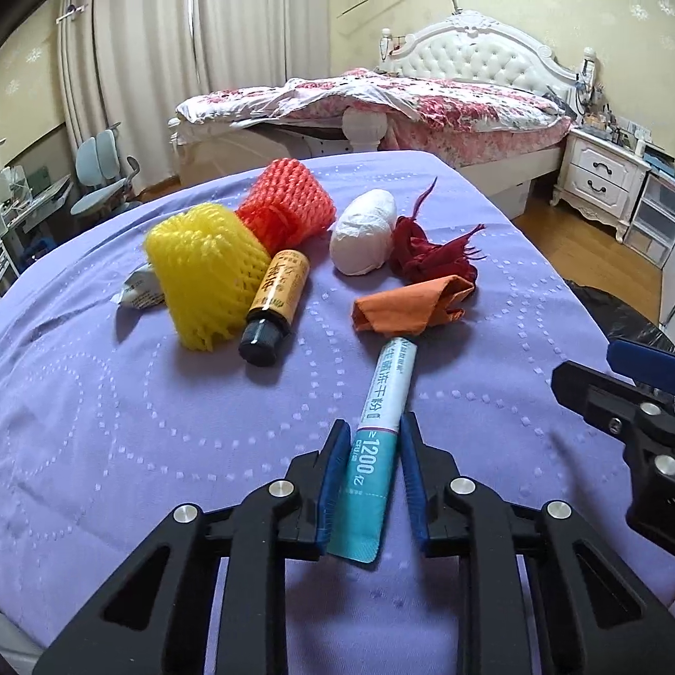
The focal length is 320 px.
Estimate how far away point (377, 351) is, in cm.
15.5
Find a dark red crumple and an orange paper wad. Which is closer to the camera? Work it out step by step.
Dark red crumple: at (431, 255), depth ≈ 16.8 cm
Orange paper wad: at (411, 309), depth ≈ 14.3 cm
Comparison: 14.3 < 16.8
Answer: orange paper wad
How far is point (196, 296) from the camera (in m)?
0.139
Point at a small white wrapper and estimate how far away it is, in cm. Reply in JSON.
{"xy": [142, 287], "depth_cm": 17.8}
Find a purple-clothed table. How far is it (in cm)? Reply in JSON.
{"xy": [109, 416], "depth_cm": 13.0}
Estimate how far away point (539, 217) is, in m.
1.510
